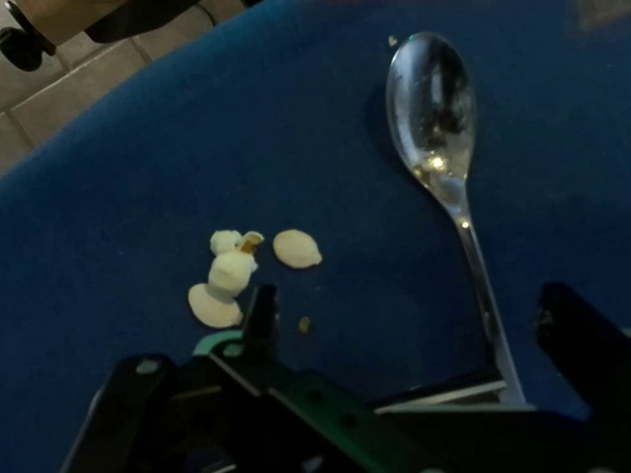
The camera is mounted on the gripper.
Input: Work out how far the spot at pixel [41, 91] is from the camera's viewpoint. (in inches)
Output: The camera is 41.3 in from the spot at pixel [41, 91].
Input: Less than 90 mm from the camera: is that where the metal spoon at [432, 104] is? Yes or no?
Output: No
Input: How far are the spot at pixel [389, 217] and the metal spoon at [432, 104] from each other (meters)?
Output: Around 0.042 m, point to point.
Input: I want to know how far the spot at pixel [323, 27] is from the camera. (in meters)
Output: It's 0.182 m away.
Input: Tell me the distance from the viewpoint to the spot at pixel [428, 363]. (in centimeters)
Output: Estimated at 17.4 cm.
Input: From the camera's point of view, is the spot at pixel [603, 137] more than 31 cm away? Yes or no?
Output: No
